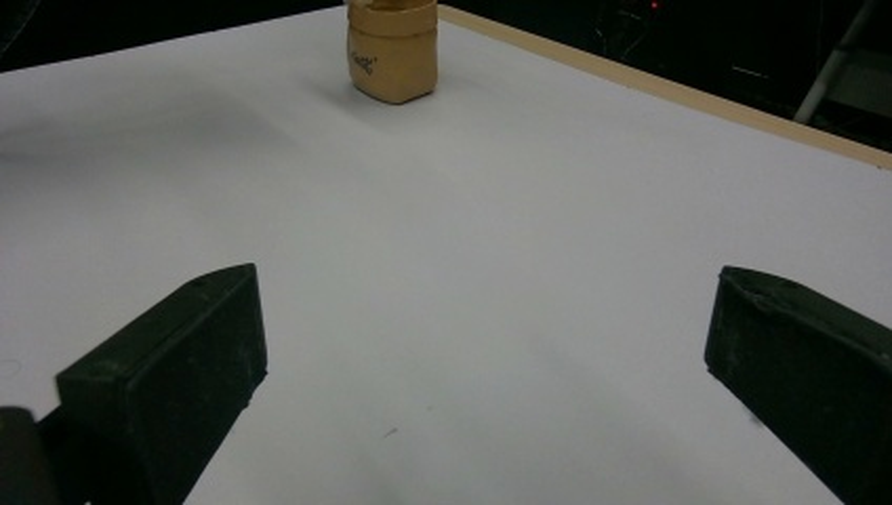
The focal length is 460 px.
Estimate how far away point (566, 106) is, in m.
0.404
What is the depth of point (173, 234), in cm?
27.2
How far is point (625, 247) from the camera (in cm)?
26.7
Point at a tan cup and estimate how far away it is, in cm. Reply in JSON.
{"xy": [392, 36], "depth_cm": 36.2}
